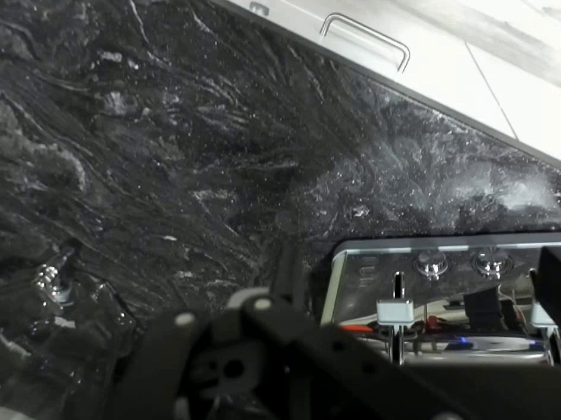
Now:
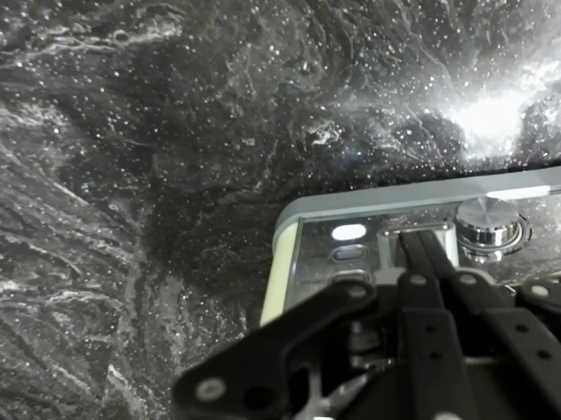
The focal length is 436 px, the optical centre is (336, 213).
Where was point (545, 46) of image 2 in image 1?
[466, 180]
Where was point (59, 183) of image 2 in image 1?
[227, 225]
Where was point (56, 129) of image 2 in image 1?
[232, 200]
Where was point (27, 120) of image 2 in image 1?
[219, 195]
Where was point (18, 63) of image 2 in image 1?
[222, 172]
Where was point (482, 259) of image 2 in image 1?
[430, 278]
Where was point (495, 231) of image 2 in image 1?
[435, 265]
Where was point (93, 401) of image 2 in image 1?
hidden
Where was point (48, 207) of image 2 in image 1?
[219, 236]
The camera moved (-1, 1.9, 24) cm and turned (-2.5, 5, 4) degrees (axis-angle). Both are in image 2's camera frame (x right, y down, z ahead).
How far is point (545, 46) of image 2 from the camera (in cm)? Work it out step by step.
Match in image 1: (466, 180)
Lens distortion: small
Corrected for the turn = (466, 180) rotated by (2.5, -5, -4) degrees = (423, 154)
Disparity in x = 423 - 545 = -122 px
Pixels from centre = 423 - 336 = 87 px
Depth = (focal length · move right - pixels from centre · move ahead) / disparity = (436 · (-1) - 87 · 24) / (-122) = (-436 - 2088) / (-122) = -2524 / (-122) = 20.7 cm
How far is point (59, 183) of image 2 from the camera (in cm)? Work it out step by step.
Match in image 1: (227, 225)
Lens distortion: small
Corrected for the turn = (227, 225) rotated by (2.5, -5, -4) degrees = (186, 215)
Disparity in x = 186 - 59 = 127 px
Pixels from centre = 186 - 336 = -150 px
Depth = (focal length · move right - pixels from centre · move ahead) / disparity = (436 · (-1) - (-150) · 24) / 127 = (-436 - (-3600)) / 127 = 3164 / 127 = 24.9 cm
